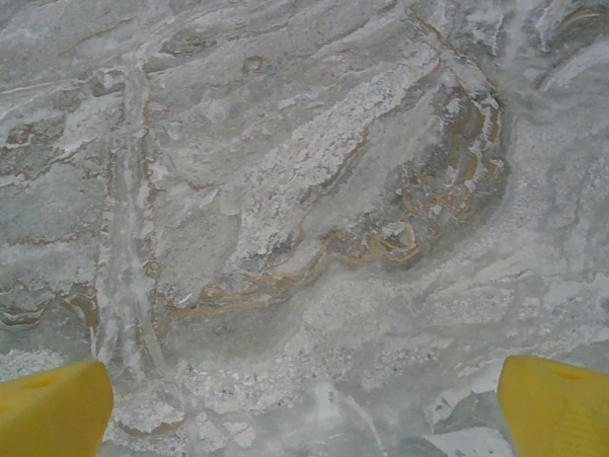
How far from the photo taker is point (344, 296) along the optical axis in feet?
0.657

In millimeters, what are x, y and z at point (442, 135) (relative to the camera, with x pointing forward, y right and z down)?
(204, 71, -48)

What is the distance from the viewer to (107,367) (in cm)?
22.4

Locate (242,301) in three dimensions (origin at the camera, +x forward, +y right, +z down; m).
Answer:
(0.212, -0.033, 0.039)

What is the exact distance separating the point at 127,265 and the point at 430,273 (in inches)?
6.75

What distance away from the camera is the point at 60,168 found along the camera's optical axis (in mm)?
261

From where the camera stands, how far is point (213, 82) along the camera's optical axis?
0.804 feet

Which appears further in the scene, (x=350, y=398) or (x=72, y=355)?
(x=72, y=355)

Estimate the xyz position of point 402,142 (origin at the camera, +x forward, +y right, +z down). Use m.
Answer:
(0.209, 0.052, -0.045)

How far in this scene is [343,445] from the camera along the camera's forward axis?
0.612 ft

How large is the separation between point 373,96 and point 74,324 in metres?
0.220

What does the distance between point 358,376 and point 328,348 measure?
19 millimetres

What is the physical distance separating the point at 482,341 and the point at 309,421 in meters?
0.090

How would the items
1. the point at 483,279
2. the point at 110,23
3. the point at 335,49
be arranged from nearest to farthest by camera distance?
the point at 483,279 → the point at 335,49 → the point at 110,23

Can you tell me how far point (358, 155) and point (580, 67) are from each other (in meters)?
0.116

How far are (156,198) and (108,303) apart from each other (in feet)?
0.224

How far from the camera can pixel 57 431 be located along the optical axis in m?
0.074

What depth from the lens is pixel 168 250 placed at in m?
0.229

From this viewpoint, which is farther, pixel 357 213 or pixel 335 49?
pixel 335 49

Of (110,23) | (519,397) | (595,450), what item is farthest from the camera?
(110,23)

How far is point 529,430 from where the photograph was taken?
8.3 centimetres

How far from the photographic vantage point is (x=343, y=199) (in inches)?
8.28
